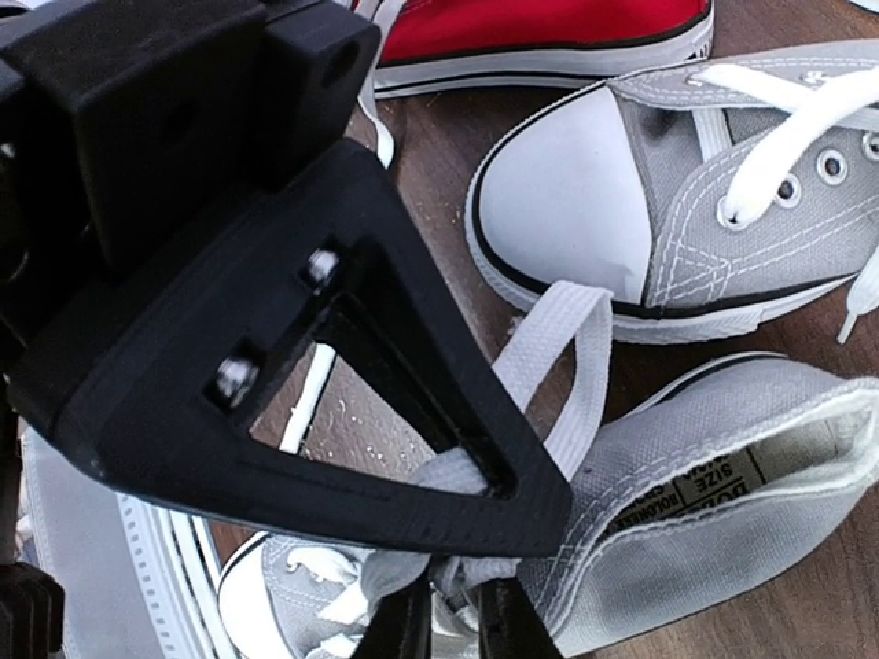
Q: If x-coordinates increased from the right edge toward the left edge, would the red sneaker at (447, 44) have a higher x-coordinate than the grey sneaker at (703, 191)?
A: yes
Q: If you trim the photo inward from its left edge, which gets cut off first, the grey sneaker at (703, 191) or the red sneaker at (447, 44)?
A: the red sneaker
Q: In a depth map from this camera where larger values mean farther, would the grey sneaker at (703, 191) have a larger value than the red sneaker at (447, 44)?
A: no
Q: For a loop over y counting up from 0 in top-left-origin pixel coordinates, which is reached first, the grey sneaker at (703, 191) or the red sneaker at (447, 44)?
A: the red sneaker
